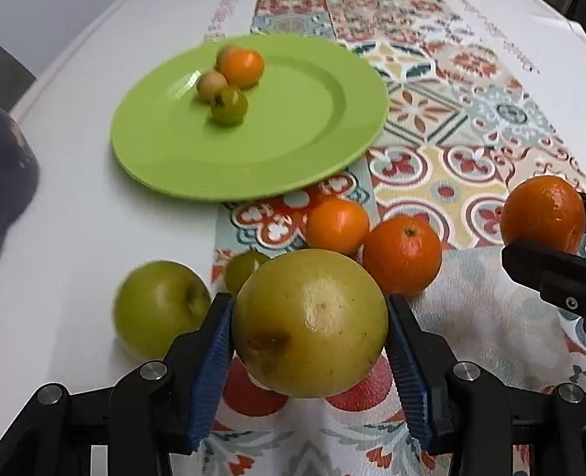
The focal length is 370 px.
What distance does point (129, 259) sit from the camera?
0.211 meters

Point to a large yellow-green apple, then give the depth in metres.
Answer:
(311, 324), 0.092 metres

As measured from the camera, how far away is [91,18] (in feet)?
3.645

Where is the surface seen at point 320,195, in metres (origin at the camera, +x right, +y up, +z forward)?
(0.018, 0.027, 0.231)

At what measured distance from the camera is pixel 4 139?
0.662 feet

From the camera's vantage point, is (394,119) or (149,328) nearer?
(149,328)

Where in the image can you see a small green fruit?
(246,270)

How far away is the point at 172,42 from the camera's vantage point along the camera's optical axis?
1.262 ft

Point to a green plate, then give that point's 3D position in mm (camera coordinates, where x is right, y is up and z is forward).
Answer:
[302,138], at (6, 71, 255)

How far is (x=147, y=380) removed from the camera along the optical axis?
0.242ft

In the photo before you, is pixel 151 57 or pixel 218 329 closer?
pixel 218 329

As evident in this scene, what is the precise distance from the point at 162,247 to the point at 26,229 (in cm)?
12.7

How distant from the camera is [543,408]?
6.3 cm

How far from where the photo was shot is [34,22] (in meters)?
0.800

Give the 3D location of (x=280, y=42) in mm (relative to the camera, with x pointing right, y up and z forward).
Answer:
(-14, 189, 320)

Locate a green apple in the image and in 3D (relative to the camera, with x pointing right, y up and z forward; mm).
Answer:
(159, 308), at (-56, -30, 144)

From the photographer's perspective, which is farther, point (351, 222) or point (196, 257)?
point (196, 257)

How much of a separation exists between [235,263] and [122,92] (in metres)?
0.262

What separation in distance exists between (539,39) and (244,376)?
22.06 inches

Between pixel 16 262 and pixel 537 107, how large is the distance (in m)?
0.470

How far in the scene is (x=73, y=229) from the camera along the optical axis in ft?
0.743
